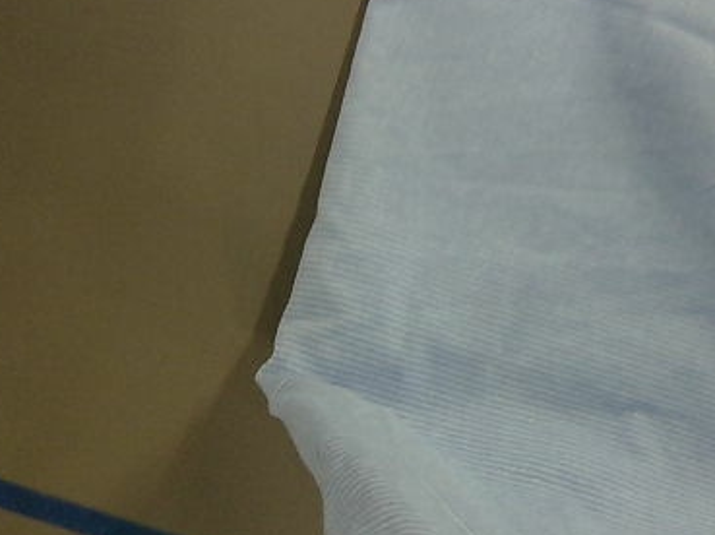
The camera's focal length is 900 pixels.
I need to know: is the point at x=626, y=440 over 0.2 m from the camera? yes
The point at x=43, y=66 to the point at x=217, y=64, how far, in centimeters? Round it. That's roughly 6 cm.
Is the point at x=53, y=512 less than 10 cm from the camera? no
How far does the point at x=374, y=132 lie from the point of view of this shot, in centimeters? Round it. Its depth is about 34 cm.
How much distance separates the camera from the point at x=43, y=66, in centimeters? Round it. Depth: 33 cm.
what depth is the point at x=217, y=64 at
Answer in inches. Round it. Estimated at 14 in.
